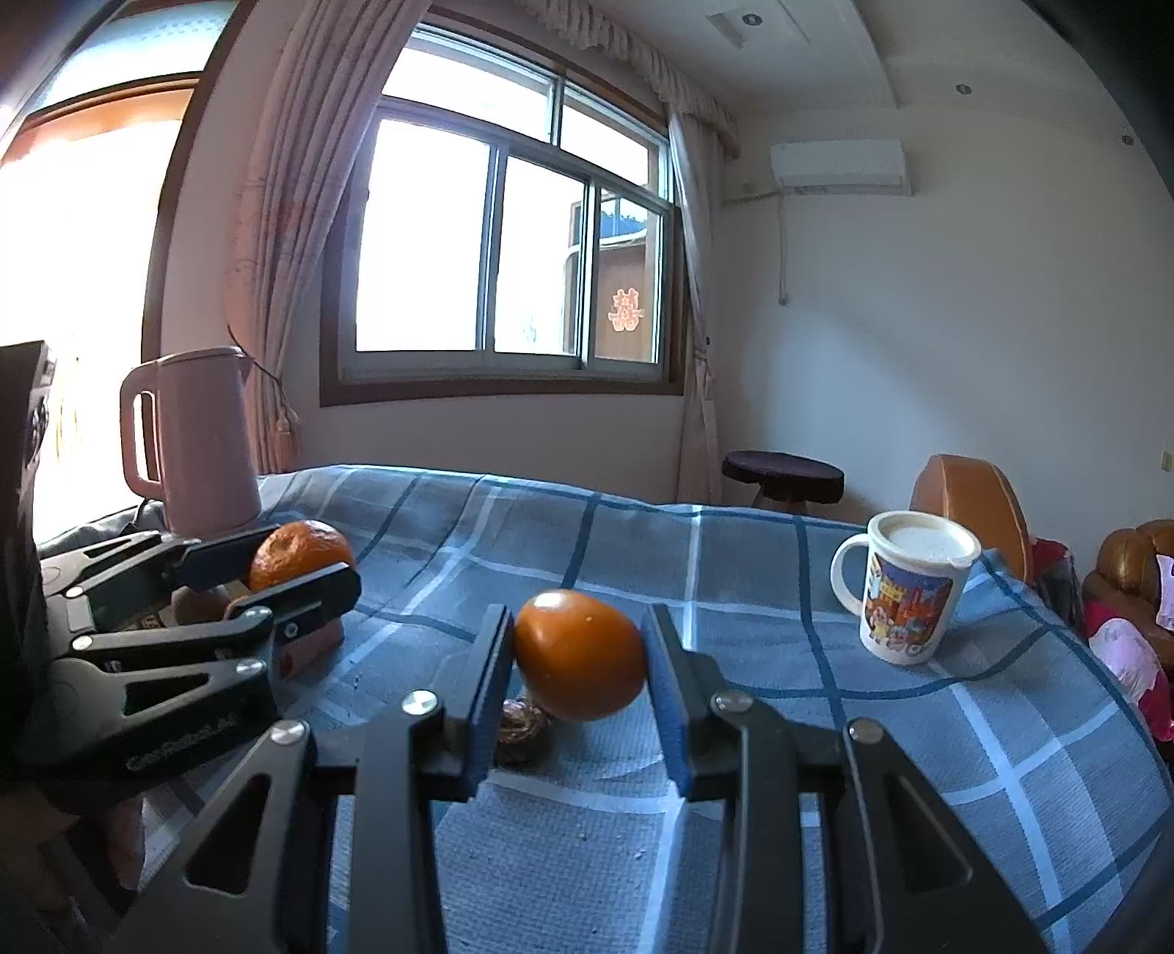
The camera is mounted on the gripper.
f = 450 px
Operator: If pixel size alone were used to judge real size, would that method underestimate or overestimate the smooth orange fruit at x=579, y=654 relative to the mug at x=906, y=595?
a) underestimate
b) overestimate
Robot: b
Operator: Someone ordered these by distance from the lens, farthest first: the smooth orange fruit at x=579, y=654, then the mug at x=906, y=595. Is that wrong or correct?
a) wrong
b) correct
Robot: a
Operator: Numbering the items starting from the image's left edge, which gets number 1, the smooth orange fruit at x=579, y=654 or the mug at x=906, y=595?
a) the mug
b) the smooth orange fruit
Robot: b
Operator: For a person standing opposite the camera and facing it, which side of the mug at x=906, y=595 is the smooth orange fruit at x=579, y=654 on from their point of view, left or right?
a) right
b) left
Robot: a
